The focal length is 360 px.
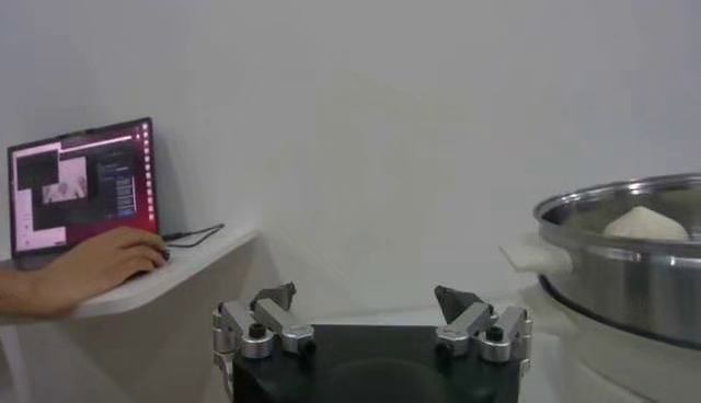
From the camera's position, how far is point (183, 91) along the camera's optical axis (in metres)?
0.723

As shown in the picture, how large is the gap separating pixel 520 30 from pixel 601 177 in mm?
288

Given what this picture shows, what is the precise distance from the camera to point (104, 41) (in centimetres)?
73.9

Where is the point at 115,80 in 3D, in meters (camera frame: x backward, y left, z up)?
(-0.747, 0.496, 0.256)

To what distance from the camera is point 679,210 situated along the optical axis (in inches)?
16.40

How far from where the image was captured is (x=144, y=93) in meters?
0.740

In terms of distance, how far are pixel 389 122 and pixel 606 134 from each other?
36.7 centimetres

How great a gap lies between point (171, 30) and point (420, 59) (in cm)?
49.3

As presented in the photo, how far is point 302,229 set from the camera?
71.6cm

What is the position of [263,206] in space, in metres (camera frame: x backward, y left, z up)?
(-0.724, 0.178, -0.007)

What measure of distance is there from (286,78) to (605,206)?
0.554 m

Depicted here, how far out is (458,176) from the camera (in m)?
0.654

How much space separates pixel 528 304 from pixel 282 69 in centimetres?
57.1

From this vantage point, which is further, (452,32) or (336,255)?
(336,255)

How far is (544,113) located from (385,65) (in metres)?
0.290

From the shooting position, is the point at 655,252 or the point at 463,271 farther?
the point at 463,271

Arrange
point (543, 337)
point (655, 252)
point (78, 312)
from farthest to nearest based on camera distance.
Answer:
point (543, 337) → point (78, 312) → point (655, 252)

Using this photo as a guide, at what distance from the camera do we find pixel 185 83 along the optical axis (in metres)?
0.720

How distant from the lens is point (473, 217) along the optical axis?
65.8 cm

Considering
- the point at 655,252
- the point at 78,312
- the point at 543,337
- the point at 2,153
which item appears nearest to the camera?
the point at 655,252

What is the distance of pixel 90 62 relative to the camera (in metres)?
0.752

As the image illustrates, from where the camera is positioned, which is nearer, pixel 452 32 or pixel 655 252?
pixel 655 252

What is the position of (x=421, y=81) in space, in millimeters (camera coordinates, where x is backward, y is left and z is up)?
(-644, -123, 217)
